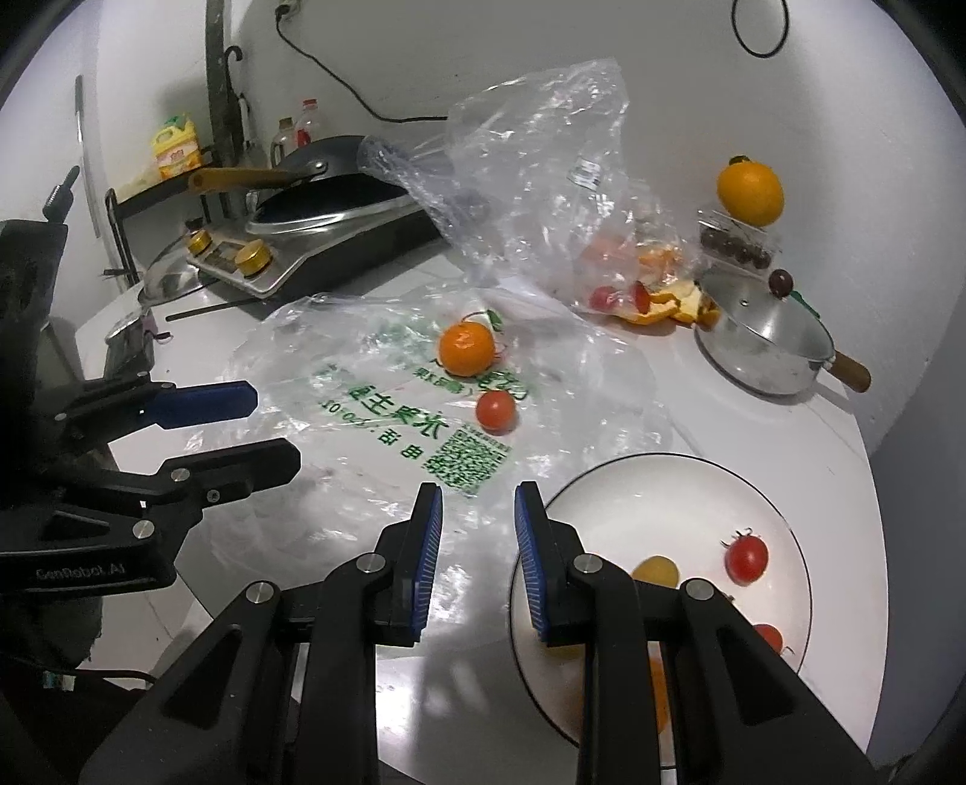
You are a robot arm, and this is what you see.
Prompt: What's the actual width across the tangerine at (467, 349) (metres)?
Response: The tangerine at (467, 349): about 0.046 m.

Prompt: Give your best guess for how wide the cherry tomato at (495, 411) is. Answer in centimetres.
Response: About 2.9 cm.

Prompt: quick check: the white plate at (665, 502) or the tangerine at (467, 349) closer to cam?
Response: The white plate is nearer the lens.

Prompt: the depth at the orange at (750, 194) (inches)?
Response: It's 12.5 in away.

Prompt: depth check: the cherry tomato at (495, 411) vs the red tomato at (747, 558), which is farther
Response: The cherry tomato, by depth.

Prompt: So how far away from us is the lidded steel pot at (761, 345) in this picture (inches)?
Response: It's about 10.1 in away.

